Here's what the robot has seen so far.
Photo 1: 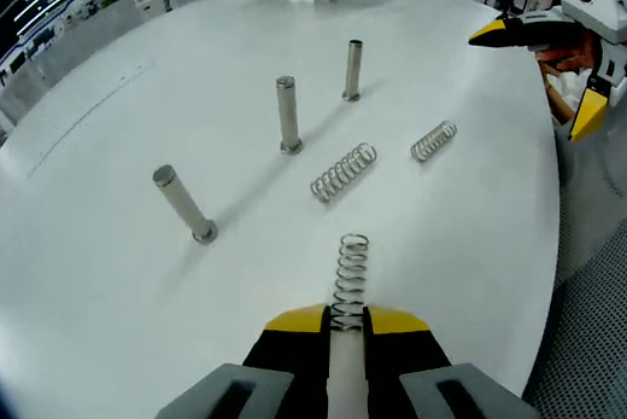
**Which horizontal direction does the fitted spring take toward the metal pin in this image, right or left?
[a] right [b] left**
b

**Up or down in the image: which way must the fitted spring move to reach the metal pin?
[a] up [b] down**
a

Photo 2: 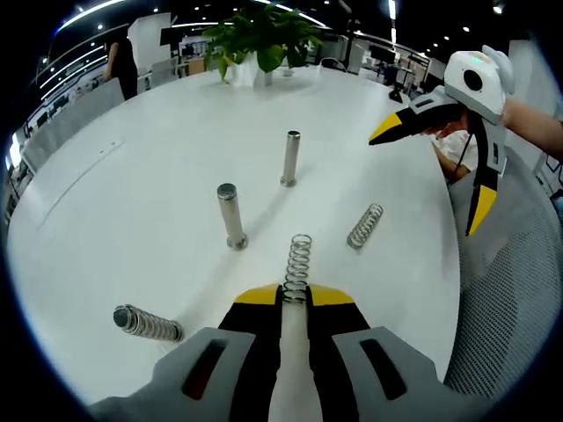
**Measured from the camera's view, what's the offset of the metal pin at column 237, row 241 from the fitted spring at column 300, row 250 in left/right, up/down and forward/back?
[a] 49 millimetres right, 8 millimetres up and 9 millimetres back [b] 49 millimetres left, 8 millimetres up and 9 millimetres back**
b

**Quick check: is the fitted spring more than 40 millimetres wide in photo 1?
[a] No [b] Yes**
a

